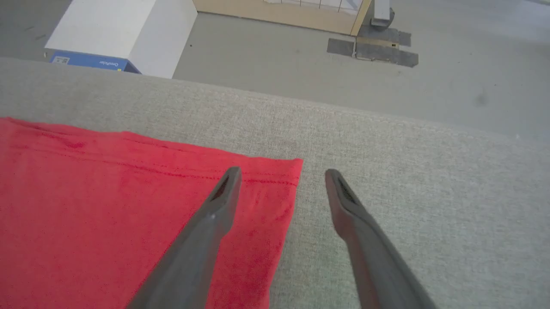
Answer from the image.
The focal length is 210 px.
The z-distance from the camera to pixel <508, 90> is 0.558m.
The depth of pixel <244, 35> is 0.619m.
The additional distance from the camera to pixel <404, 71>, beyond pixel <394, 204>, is 0.436m.
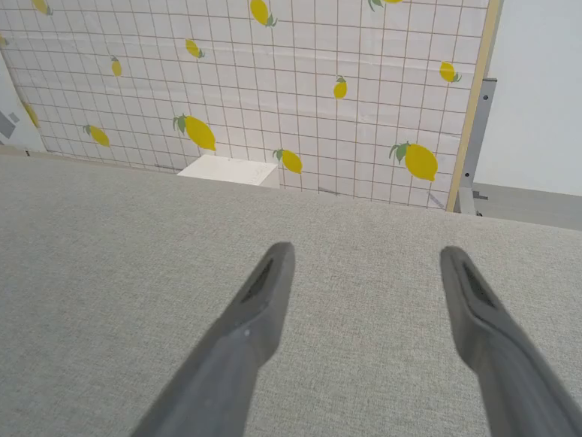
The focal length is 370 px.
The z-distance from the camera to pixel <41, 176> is 0.515m.
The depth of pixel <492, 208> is 1.021m.
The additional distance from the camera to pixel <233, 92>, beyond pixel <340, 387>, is 0.729m.
